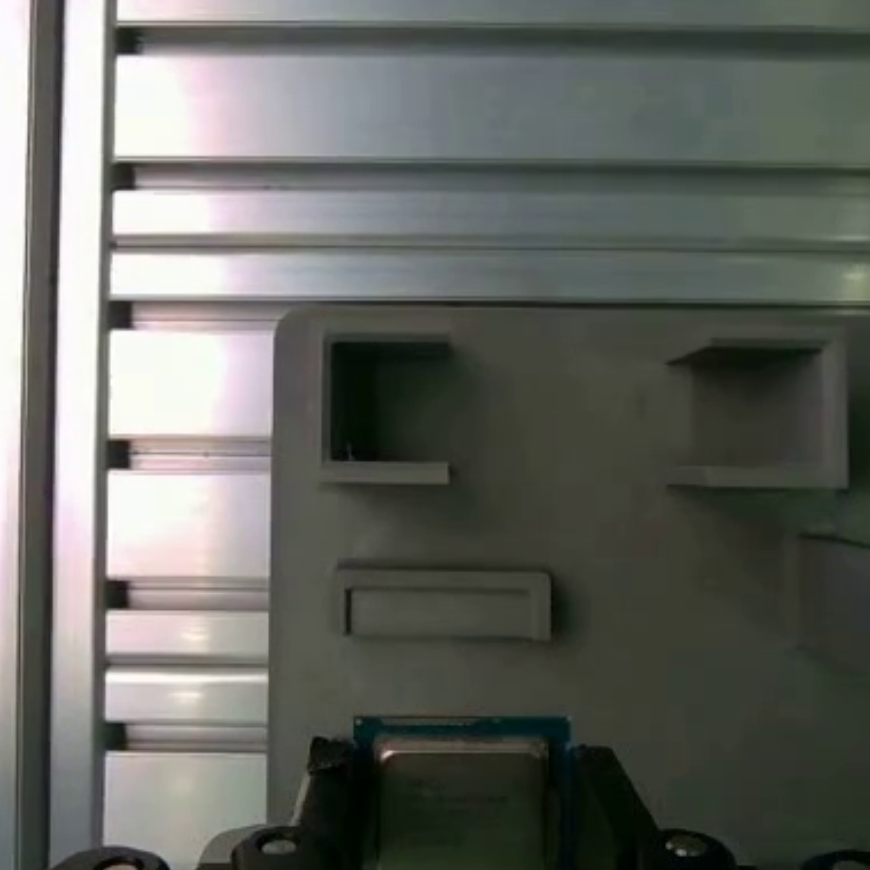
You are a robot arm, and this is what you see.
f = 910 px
The shallow rectangular pocket is roughly 1.9 centimetres across.
The physical length of the shallow rectangular pocket comes to roughly 5.5 centimetres.
Comparing how far the cpu and the shallow rectangular pocket are from the camera, the farther is the shallow rectangular pocket.
The camera's distance to the grey fixture plate comes out to 25.0 centimetres.
